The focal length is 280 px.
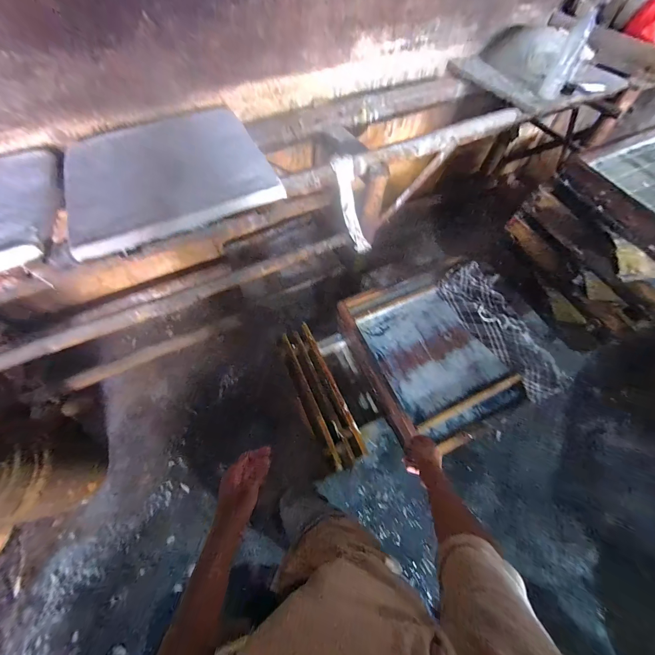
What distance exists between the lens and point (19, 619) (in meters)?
1.01

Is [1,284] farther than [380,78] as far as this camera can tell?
No

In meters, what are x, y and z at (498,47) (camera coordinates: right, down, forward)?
(0.728, -1.190, 1.190)

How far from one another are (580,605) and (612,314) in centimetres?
107.0

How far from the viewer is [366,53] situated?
105.7 centimetres

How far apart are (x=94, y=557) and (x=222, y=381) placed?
31.97 inches

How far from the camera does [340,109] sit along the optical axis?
1093mm

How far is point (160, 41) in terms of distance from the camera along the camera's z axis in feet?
2.63

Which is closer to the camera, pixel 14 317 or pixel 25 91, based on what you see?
pixel 25 91

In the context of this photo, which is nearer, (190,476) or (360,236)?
(360,236)

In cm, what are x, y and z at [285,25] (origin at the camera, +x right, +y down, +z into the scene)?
(-13.3, -96.0, 88.9)

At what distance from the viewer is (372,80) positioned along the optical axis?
3.797 feet

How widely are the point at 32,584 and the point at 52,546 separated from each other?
0.12 m

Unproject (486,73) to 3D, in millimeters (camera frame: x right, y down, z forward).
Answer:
(645, -1031, 1136)

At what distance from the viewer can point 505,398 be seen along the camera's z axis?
34.07 inches

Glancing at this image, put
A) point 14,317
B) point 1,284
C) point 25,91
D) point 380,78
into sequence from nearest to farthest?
point 1,284
point 25,91
point 380,78
point 14,317

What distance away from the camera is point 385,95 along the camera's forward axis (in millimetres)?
1127

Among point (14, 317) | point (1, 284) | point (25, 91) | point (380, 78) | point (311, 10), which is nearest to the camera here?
point (1, 284)

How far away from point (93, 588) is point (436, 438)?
1.40 metres

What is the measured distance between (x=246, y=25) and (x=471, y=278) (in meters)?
1.10

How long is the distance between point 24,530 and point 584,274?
2.35m

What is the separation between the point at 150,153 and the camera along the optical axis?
82.5 cm

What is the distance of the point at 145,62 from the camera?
2.702ft
